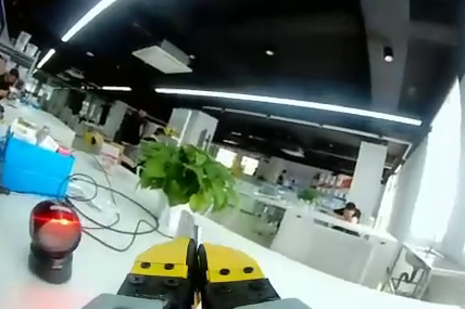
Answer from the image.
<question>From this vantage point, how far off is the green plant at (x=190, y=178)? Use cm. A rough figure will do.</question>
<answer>Depth: 73 cm.</answer>
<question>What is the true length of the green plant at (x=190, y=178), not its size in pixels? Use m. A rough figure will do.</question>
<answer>It comes to about 0.33 m.</answer>
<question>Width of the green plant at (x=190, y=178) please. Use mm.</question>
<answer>My estimate is 192 mm.</answer>
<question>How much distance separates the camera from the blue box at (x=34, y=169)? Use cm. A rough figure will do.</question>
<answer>It's roughly 51 cm from the lens.</answer>
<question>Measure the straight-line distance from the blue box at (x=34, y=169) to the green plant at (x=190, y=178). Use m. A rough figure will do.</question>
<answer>It's about 0.49 m.</answer>
